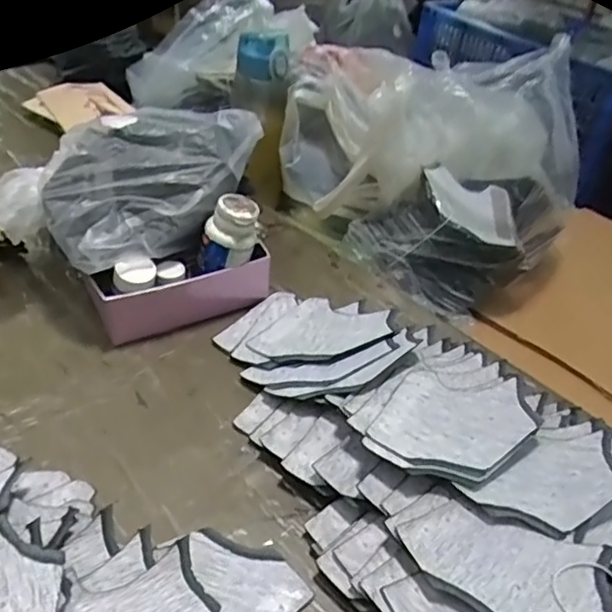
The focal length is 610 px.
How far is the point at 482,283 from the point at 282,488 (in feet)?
1.162

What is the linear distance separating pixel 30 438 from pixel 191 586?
19.3 cm

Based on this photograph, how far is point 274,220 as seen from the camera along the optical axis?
0.751 m

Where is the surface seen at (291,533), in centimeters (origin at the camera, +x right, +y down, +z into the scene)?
(-1.0, 16.5, 44.4)

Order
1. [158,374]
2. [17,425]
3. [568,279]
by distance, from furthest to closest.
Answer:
1. [568,279]
2. [158,374]
3. [17,425]

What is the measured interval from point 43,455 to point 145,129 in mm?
296

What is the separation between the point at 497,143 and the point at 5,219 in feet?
1.770

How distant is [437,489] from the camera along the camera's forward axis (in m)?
0.447

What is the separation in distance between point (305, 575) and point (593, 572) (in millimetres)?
193

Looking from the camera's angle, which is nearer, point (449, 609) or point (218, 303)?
point (449, 609)

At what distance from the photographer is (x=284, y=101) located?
742mm

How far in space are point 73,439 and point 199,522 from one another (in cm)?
12.9

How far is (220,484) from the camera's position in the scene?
18.65 inches

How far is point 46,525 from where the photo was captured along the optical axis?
1.332 ft

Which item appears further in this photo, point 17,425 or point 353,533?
point 17,425

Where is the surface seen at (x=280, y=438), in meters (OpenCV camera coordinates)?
(-0.020, 0.106, 0.491)

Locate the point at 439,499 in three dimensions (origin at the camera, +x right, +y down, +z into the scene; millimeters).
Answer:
(96, 140, 443)

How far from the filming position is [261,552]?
42.5cm

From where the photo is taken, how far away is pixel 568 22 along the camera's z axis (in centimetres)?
158.8

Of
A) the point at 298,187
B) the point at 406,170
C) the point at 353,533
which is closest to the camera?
the point at 353,533

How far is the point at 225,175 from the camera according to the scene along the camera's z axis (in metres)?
0.574

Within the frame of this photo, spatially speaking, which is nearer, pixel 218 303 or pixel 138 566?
pixel 138 566

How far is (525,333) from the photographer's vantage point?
1.424 m
